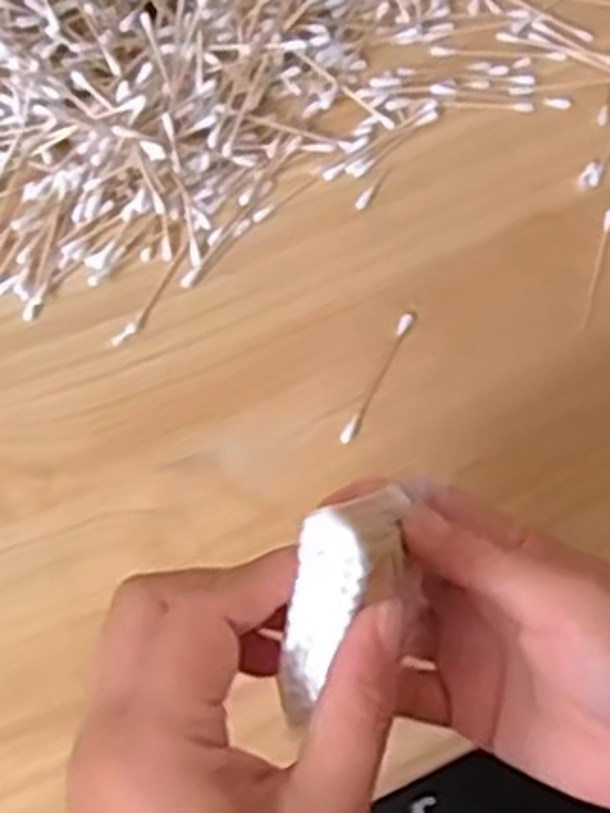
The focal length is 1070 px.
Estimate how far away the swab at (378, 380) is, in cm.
49.4
